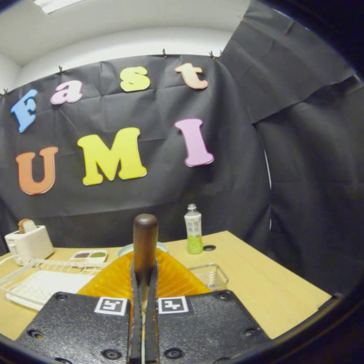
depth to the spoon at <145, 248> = 8.9 cm
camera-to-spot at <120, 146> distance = 87.2 cm
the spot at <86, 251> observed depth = 63.0 cm
